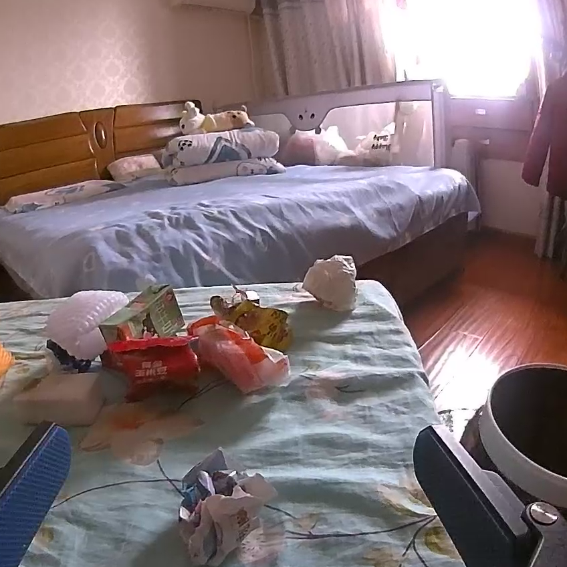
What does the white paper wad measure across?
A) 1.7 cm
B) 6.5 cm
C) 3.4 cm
B

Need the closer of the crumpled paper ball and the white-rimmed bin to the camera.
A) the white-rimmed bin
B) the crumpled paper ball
B

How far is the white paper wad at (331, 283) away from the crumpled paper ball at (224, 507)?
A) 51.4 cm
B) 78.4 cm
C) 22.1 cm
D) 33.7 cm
D

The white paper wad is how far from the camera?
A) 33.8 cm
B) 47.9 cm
B

